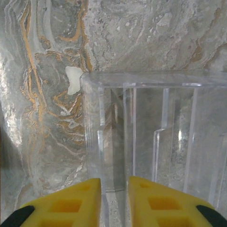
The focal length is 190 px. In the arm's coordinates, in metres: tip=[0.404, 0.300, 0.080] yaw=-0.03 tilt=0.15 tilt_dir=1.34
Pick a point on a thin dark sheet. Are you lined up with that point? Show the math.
Thin dark sheet: pixel (118, 142)
Where the gripper would land: (110, 134)
Offset right in the picture: about 0.006 m
Offset up in the picture: about -0.007 m
Picture right, in the arm's axes = (cos(yaw), sin(yaw)) = (cos(-0.03), sin(-0.03)) = (1.000, -0.030)
Picture up, in the arm's axes = (-sin(yaw), cos(yaw)) = (0.030, 1.000)
Move = offset right * picture right + offset up * picture up = 0.006 * (1.000, -0.030) + (-0.007) * (0.030, 1.000) = (0.006, -0.007) m
New position = tip + move = (0.404, 0.300) + (0.006, -0.007) = (0.410, 0.293) m
Distance to move = sqrt(0.006^2 + (-0.007)^2) = 0.009 m
Lined up (within 0.02 m)? 0.009 < 0.02, so yes
